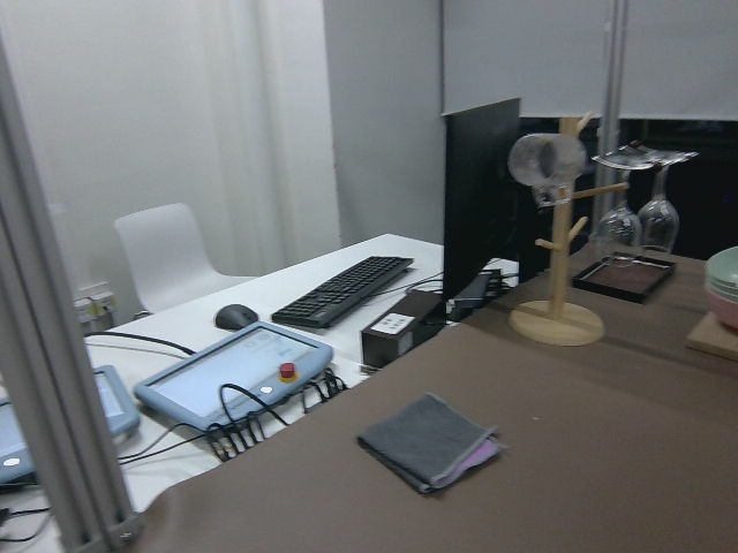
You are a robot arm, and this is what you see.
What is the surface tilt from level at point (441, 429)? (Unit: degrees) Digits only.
1
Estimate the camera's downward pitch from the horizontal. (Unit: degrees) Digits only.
21
